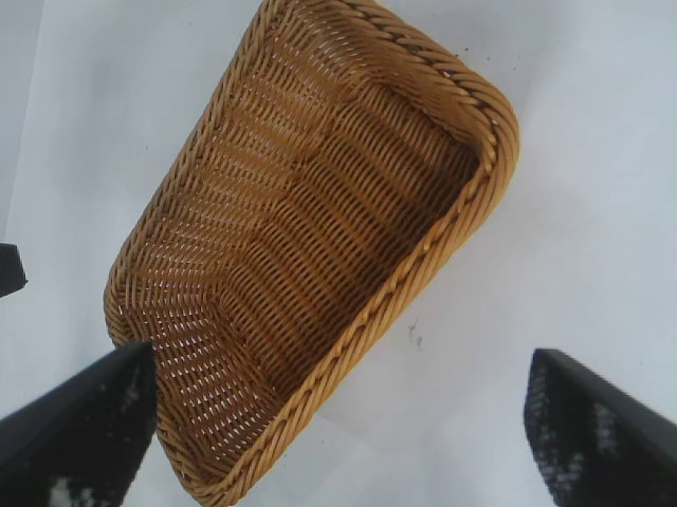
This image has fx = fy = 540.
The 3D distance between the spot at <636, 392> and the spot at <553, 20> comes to 8.2 inches.
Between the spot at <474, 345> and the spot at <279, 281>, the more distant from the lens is the spot at <279, 281>.
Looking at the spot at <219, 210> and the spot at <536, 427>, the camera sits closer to the spot at <536, 427>.
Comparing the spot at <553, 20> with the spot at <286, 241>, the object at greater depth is the spot at <286, 241>.
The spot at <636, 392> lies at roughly 10.6 inches from the camera.
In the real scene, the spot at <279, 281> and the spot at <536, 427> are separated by 11.3 inches, point to point.
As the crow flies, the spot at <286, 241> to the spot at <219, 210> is 2.0 inches.
